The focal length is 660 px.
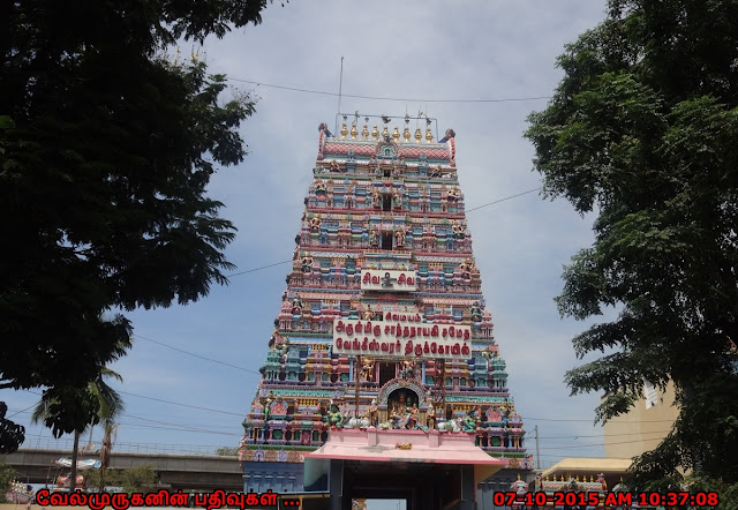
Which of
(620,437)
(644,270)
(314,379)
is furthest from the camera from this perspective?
(620,437)

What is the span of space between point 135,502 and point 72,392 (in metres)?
5.78

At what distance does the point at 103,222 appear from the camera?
8797 mm

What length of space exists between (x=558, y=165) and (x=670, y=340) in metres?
4.07

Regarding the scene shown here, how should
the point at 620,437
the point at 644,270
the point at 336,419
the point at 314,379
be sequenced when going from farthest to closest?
1. the point at 620,437
2. the point at 314,379
3. the point at 336,419
4. the point at 644,270

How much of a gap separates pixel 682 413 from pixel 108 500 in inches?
449

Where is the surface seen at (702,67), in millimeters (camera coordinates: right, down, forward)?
(6479, -3637, 12867)

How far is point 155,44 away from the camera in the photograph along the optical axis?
1113cm

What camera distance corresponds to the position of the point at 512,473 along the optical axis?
23219 mm

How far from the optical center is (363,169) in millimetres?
31781

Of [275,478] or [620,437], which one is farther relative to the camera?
[620,437]

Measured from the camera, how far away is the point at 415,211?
30.4 metres

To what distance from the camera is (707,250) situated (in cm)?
1159

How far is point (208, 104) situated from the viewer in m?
13.7

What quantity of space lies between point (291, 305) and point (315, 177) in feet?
23.2

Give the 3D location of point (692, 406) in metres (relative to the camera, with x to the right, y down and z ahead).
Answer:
(5.51, 2.58, 11.30)

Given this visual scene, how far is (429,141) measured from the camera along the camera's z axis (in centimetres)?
3412

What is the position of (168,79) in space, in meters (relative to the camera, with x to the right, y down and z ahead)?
(-3.34, -2.94, 11.07)

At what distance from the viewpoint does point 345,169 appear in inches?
1244

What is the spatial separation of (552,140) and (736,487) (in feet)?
26.4

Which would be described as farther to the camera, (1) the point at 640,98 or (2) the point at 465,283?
(2) the point at 465,283

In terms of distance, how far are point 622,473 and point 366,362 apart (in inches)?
703
